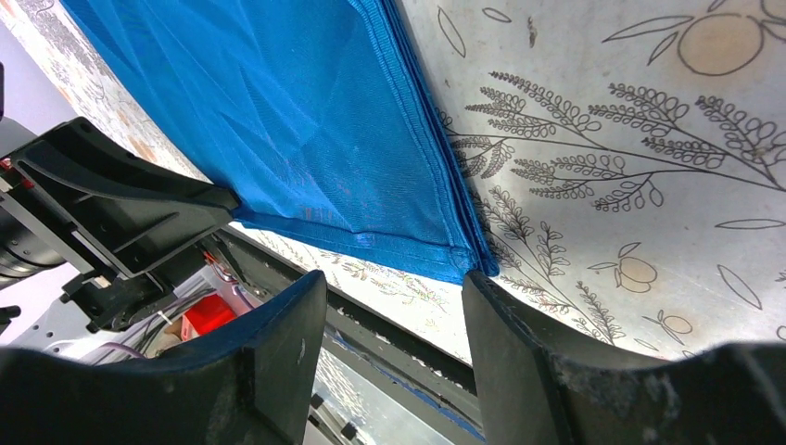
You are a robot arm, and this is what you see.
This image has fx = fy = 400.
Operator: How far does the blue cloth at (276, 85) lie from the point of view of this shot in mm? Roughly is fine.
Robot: 169
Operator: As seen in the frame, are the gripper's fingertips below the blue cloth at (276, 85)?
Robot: yes
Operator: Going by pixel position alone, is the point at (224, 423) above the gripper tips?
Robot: no
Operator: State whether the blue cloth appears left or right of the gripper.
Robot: left
